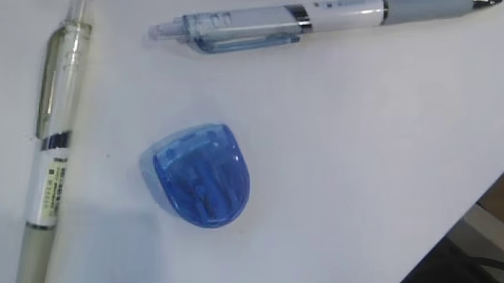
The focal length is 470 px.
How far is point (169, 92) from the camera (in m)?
0.201
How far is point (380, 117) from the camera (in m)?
0.214
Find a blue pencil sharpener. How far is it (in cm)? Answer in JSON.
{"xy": [201, 177], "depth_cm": 19.4}
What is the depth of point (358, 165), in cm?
21.8
